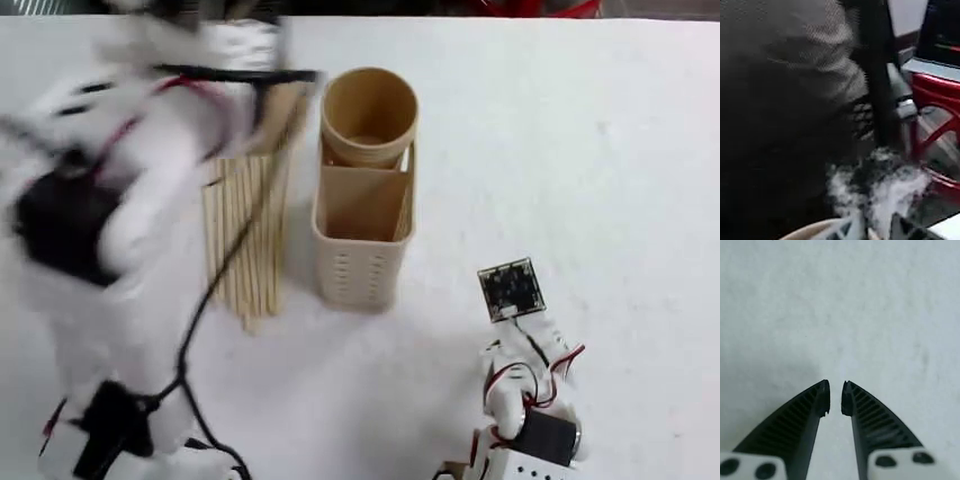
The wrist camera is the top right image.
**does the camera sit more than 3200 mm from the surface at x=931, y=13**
no

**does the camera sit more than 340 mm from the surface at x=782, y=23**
yes

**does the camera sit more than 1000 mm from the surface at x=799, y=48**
no

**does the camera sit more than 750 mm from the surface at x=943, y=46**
yes

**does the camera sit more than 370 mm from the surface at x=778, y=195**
yes

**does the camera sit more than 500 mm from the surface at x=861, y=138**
yes

